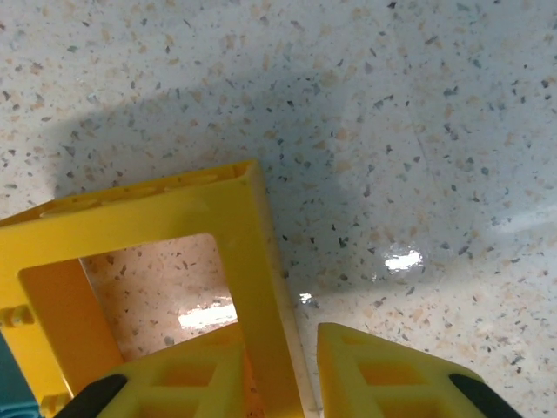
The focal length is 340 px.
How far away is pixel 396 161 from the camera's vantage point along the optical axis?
0.315ft

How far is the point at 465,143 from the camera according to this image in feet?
0.308

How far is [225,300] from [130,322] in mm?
34

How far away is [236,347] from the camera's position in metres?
0.074

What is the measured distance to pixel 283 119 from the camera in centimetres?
9.4

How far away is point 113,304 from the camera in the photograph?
0.111 meters

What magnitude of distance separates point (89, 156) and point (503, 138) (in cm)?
11.7

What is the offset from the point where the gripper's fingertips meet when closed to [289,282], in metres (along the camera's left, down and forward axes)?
(-0.002, -0.013, 0.014)

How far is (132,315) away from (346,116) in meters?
0.092

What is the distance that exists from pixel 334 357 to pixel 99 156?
83 millimetres

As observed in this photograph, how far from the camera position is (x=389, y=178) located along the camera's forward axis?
9.7 cm

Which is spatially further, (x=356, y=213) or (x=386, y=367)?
(x=356, y=213)

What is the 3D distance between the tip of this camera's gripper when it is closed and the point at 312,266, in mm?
23

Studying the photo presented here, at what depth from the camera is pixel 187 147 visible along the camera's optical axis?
97 millimetres

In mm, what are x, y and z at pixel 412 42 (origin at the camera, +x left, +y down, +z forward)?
(-34, -44, 87)

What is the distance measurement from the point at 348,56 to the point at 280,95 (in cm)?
2.0

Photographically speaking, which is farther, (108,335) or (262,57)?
(108,335)

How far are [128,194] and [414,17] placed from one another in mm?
85

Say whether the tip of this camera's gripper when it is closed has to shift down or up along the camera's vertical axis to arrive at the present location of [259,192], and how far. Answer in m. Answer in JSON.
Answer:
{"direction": "up", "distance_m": 0.039}

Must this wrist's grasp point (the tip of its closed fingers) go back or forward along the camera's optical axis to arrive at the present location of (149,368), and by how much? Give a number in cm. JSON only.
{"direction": "back", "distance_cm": 2.8}

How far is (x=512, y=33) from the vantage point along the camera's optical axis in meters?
0.086

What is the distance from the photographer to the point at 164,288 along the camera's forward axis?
109mm

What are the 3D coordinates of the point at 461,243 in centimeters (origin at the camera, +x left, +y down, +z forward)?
(-5.5, 0.9, 10.2)

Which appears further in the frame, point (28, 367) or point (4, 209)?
point (4, 209)

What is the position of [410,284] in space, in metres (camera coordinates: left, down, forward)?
(-0.041, 0.022, 0.106)
